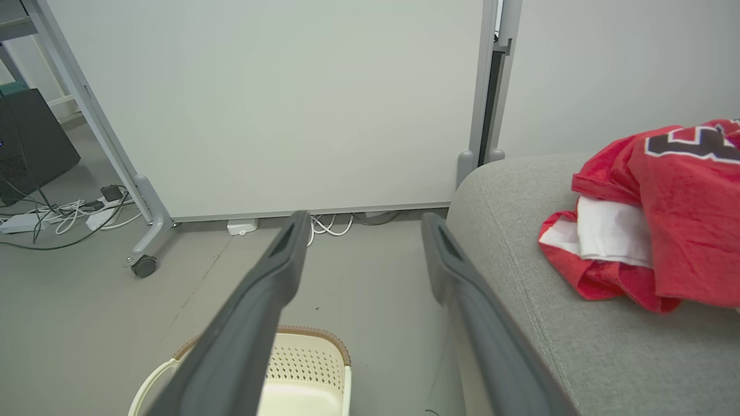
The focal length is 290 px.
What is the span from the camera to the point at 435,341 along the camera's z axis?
0.575m

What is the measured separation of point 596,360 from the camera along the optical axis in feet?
0.654

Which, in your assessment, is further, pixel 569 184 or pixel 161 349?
pixel 161 349

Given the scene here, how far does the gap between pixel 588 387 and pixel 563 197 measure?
0.226m

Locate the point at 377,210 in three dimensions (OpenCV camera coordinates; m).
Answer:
(0.031, 0.016, 0.864)

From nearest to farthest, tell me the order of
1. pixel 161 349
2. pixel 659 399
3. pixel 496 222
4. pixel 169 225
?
pixel 659 399
pixel 496 222
pixel 161 349
pixel 169 225

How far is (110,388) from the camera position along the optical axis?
0.547 m

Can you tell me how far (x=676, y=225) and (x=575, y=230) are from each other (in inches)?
4.12

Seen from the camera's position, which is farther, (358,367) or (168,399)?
(358,367)

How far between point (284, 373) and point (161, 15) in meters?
0.782

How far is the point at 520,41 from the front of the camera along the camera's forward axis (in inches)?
23.16

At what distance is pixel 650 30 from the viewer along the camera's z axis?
550 mm

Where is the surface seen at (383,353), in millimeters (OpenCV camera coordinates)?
(32, 300, 565)

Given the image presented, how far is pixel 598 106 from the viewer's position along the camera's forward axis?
65.2cm

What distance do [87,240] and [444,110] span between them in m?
1.301

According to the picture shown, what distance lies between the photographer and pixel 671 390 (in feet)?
0.554

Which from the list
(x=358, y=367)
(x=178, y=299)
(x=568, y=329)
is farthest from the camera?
(x=178, y=299)

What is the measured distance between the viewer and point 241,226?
3.045 feet

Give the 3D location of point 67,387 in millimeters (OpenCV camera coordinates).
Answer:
(-637, 389, 549)

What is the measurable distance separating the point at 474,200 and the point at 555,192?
106 mm

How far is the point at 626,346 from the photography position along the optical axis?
0.646ft

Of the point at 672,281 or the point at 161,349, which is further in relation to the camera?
the point at 161,349

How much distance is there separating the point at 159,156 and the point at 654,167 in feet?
3.293
